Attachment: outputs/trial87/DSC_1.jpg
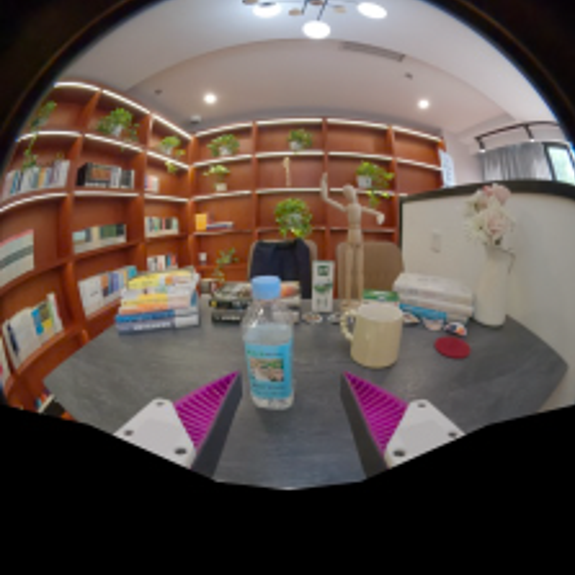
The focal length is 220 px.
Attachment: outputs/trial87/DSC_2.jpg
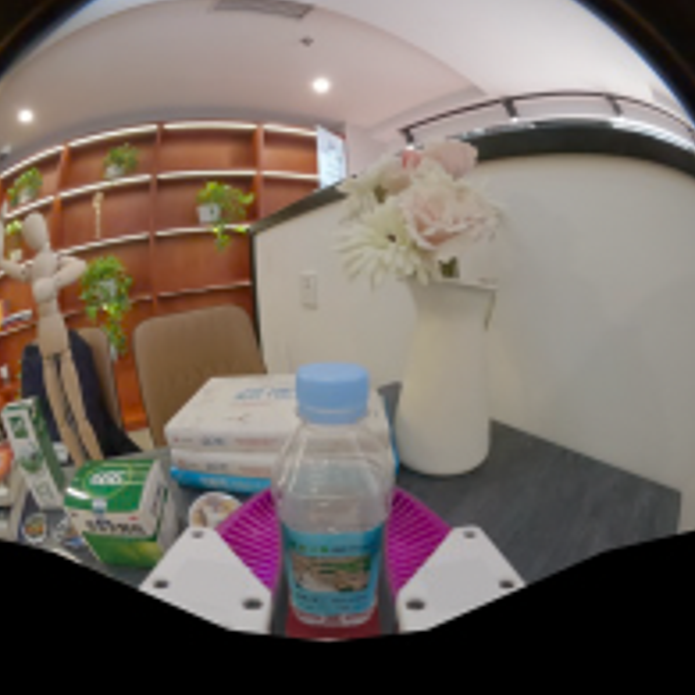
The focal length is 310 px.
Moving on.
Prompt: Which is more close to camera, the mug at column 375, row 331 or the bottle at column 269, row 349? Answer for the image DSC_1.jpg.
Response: The bottle.

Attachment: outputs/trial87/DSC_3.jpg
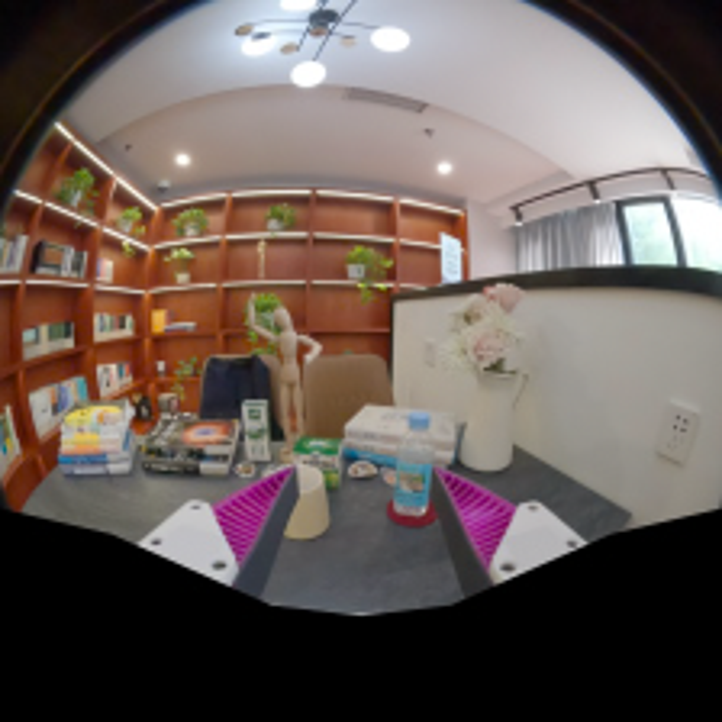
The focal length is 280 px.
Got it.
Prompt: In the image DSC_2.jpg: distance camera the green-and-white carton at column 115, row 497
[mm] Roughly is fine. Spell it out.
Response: One hundred sixty-five millimetres.

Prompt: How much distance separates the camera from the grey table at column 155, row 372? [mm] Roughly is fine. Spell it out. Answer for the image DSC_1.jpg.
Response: Two hundred seventy-three millimetres.

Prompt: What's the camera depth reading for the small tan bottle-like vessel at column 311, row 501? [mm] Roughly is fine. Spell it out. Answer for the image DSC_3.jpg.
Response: Three hundred twenty-nine millimetres.

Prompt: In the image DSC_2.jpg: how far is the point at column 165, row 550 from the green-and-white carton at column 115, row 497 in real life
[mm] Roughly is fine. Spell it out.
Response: Sixty-three millimetres.

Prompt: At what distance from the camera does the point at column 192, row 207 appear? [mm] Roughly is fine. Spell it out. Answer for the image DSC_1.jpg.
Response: Two thousand four hundred eighty-eight millimetres.

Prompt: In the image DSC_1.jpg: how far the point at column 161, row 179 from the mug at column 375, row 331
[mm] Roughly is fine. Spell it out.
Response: Two thousand seven hundred sixteen millimetres.

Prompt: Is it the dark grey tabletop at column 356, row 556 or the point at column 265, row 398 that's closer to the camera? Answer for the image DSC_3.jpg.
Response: The dark grey tabletop at column 356, row 556.

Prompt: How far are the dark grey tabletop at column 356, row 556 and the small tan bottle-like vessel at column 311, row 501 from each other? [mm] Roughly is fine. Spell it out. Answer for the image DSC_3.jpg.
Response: One hundred millimetres.

